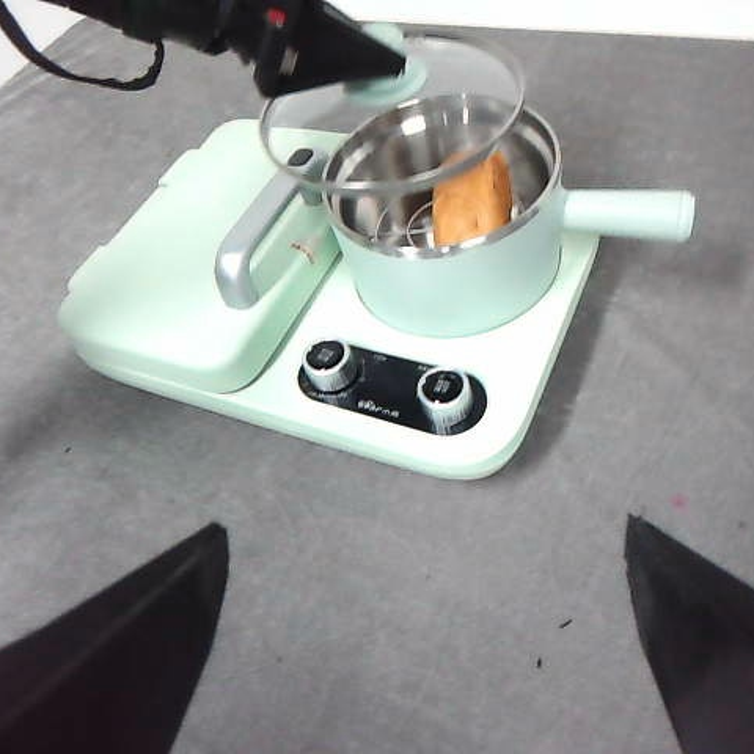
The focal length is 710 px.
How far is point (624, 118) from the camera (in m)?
0.678
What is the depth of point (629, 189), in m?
0.620
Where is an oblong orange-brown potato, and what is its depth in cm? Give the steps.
Position in the image: (472, 200)
Edges: (432, 222), (510, 183)
Apparent size = √((510 − 432)² + (222 − 183)²) = 87 px
Physical size ≈ 5.7 cm
Depth = focal length × physical size ÷ apparent size = 710 × 5.7 ÷ 87 = 46.5 cm
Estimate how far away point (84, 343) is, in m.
0.513
